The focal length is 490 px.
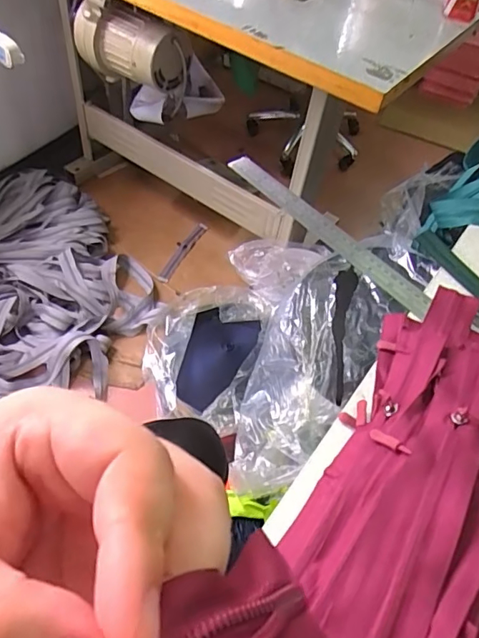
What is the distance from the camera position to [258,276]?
115.4cm

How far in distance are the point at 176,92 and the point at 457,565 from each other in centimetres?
113.9

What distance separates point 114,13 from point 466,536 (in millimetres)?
1105

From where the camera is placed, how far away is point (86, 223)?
131.7cm

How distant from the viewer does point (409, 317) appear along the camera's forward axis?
0.470m

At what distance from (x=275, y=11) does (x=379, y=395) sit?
953 millimetres

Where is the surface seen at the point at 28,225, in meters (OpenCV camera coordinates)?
(-0.568, -0.253, 1.298)

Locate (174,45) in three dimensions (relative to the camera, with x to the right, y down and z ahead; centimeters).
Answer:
(-14.1, -59.1, 102.0)

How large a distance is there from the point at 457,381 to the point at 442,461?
8.6 cm

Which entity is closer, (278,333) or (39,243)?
(278,333)

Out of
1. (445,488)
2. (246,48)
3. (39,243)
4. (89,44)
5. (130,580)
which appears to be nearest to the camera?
(130,580)

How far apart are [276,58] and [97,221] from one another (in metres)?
0.724

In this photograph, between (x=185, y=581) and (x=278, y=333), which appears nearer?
(x=185, y=581)

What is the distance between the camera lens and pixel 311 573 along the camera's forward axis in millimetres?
321

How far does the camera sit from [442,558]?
0.296 metres

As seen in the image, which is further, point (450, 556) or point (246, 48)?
point (246, 48)

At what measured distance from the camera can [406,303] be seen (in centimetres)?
48.9

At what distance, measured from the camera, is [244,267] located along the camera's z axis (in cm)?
118.9

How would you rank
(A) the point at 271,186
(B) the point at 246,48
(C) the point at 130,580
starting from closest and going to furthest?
(C) the point at 130,580
(A) the point at 271,186
(B) the point at 246,48

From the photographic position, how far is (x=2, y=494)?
13.8cm

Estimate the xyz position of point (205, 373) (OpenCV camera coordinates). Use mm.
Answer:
(-72, 115, 1044)

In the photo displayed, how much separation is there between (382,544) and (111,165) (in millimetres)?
1463

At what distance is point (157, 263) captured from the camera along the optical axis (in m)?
1.484
